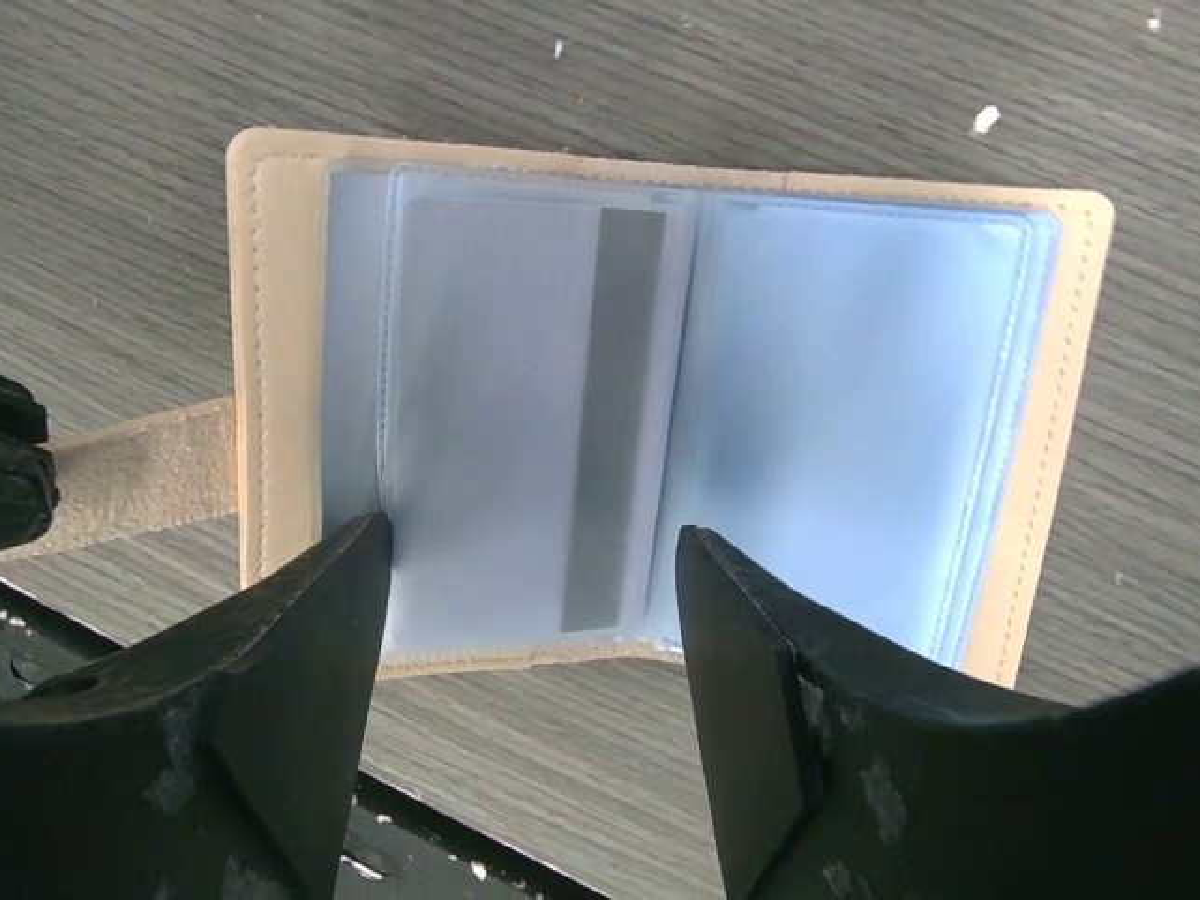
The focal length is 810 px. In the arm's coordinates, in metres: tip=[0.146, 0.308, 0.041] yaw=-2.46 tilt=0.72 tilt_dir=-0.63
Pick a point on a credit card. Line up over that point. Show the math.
Credit card: pixel (495, 404)
Going straight down, the gripper lands at: (533, 535)
Offset right in the picture ≈ -0.005 m
Offset up in the picture ≈ 0.026 m
Picture right, in the arm's axes = (cos(yaw), sin(yaw)) = (cos(-2.46), sin(-2.46)) = (-0.777, -0.630)
Picture up, in the arm's axes = (-sin(yaw), cos(yaw)) = (0.630, -0.777)
Move = offset right * picture right + offset up * picture up = -0.005 * (-0.777, -0.630) + 0.026 * (0.630, -0.777) = (0.020, -0.017) m
Goal = tip + move = (0.146, 0.308) + (0.020, -0.017) = (0.166, 0.291) m
Length of the move = sqrt(0.020^2 + (-0.017)^2) = 0.026 m
Lined up to begin with (within 0.02 m)? 0.026 >= 0.02, so no
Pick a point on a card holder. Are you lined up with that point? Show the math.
Card holder: pixel (1062, 357)
Going straight down, the gripper lands at: (533, 535)
Offset right in the picture ≈ 0.096 m
Offset up in the picture ≈ 0.034 m
Picture right, in the arm's axes = (cos(yaw), sin(yaw)) = (cos(-2.46), sin(-2.46)) = (-0.777, -0.630)
Picture up, in the arm's axes = (-sin(yaw), cos(yaw)) = (0.630, -0.777)
Move = offset right * picture right + offset up * picture up = 0.096 * (-0.777, -0.630) + 0.034 * (0.630, -0.777) = (-0.053, -0.087) m
Goal = tip + move = (0.146, 0.308) + (-0.053, -0.087) = (0.093, 0.221) m
Length of the move = sqrt((-0.053)^2 + (-0.087)^2) = 0.102 m
Lined up (within 0.02 m)? 0.102 >= 0.02, so no
